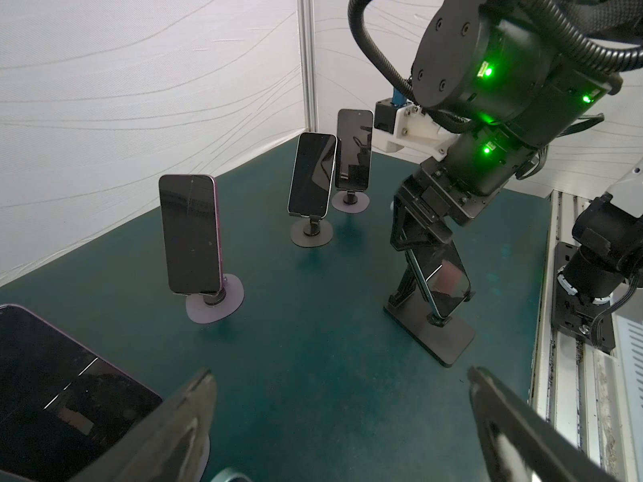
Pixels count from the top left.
What's the z-distance of the spot at (x=365, y=278) from the camera in mm? A rough figure will do. Answer in JSON.
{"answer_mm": 441}

What's the z-distance of the black phone stand near (x=432, y=333) from the camera in mm? A rough figure will do. Answer in JSON.
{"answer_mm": 357}

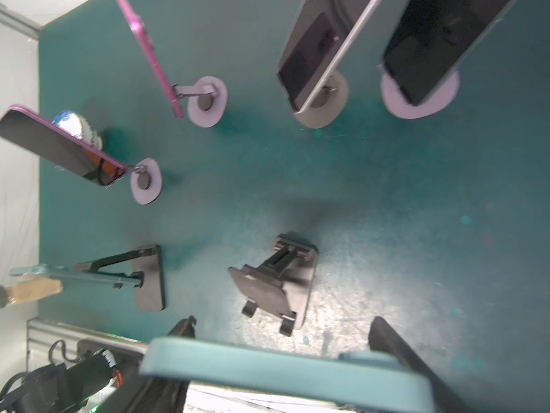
What's the z-distance of the pink-cased phone near (x=58, y=146) from the camera in mm? A rough figure will do. Answer in JSON.
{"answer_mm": 350}

What's the z-distance of the spot at (x=246, y=109) from the camera in mm? A rough figure will do. Answer in JSON.
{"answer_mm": 389}

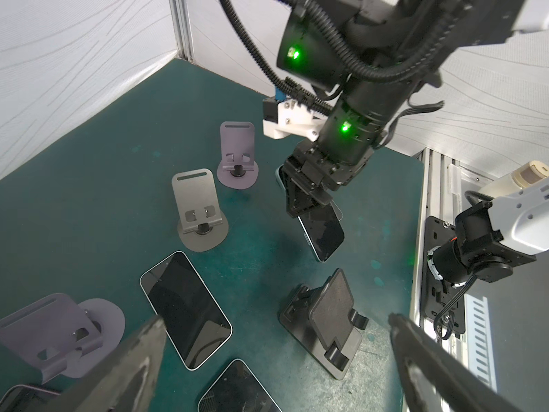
What's the z-distance of the spot at (x=283, y=300) from the camera in mm? A rough figure will do. Answer in JSON.
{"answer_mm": 368}

What's the z-distance of the black stand near (x=326, y=321) from the camera in mm? A rough figure will do. Answer in JSON.
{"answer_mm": 264}

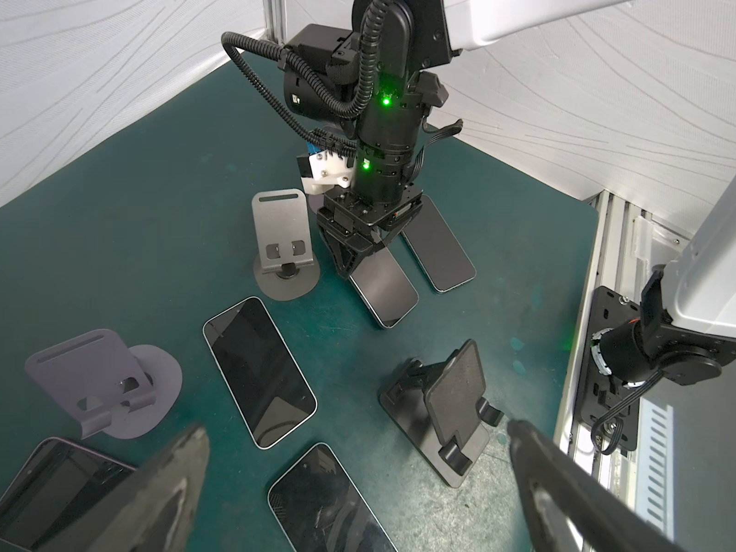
What's the z-distance of the grey round-foot metal stand near (x=283, y=224) from the camera in mm? A rough figure will do. Answer in JSON.
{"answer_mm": 334}

What's the z-distance of the spot at (x=627, y=294) from the camera in mm? A rough figure will do. Answer in JSON.
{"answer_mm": 474}

